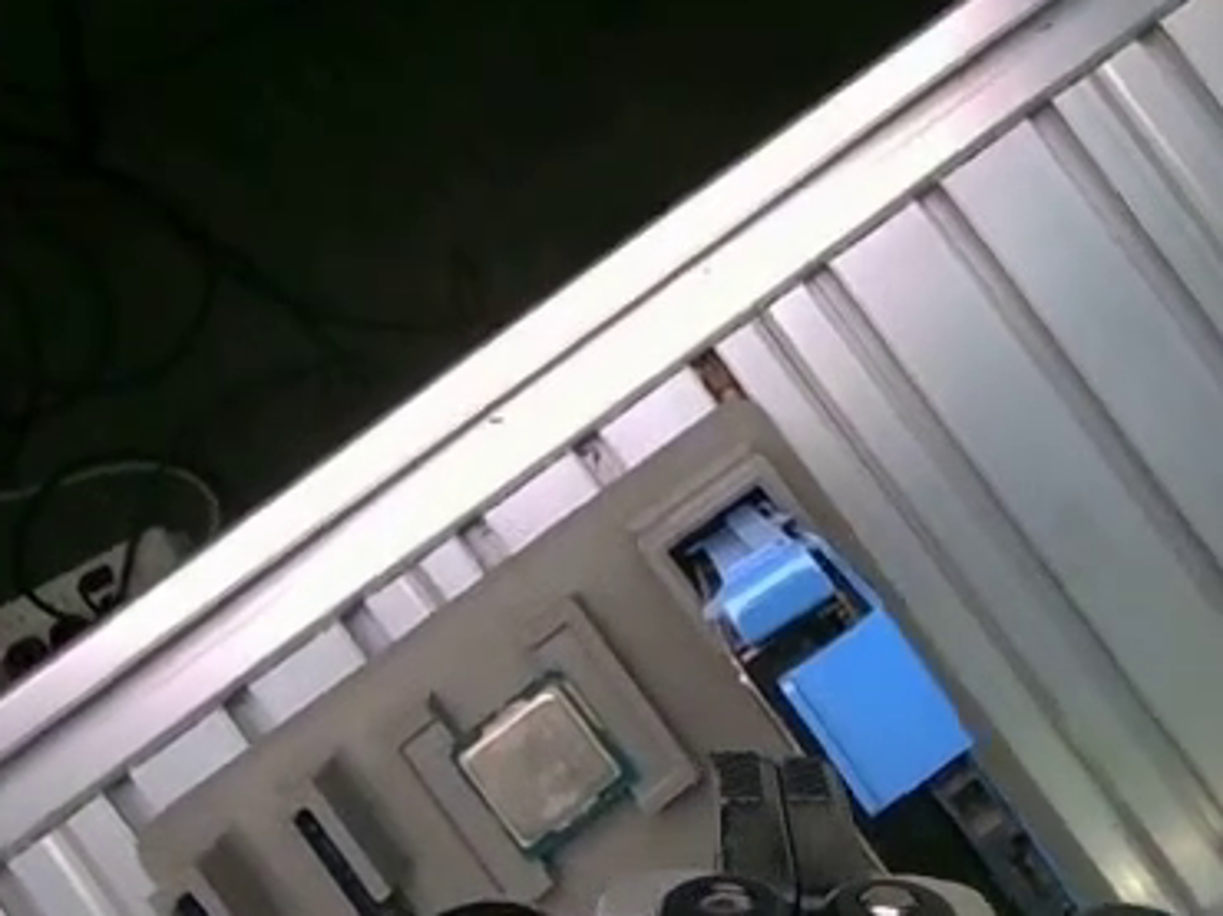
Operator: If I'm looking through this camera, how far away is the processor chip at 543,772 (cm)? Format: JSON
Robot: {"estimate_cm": 33.8}
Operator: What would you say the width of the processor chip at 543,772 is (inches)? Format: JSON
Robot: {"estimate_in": 1.3}
